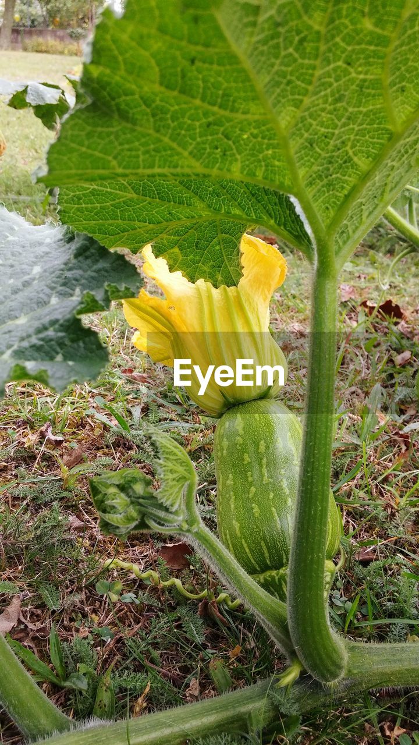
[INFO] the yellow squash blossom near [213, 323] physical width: 9.1cm.
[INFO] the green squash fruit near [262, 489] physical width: 7.0cm.
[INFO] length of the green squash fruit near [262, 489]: 12.2cm.
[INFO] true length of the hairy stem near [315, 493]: 21.3cm.
